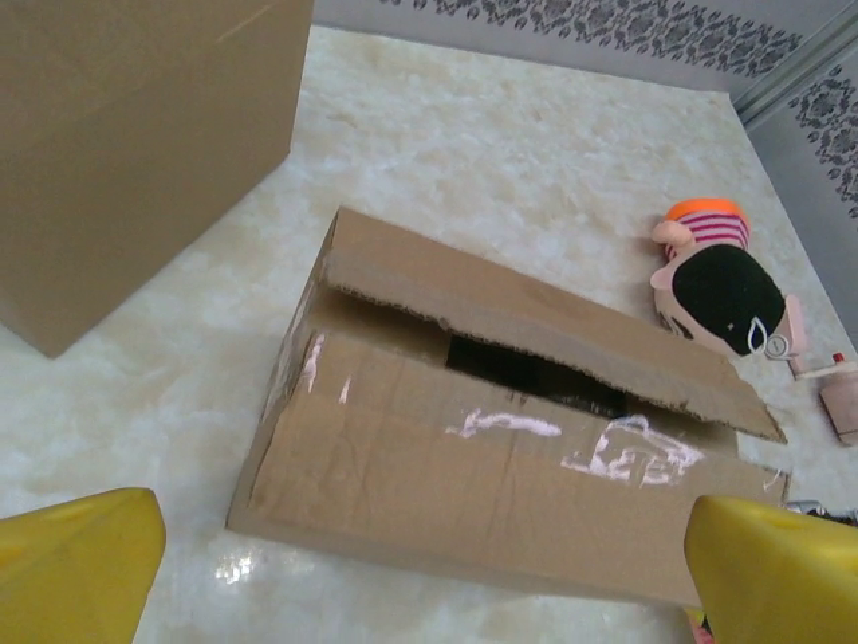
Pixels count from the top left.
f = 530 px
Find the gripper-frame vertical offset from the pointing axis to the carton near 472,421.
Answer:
It's 5.0 centimeters down in the gripper's frame.
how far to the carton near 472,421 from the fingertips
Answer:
11.2 centimeters in a straight line.
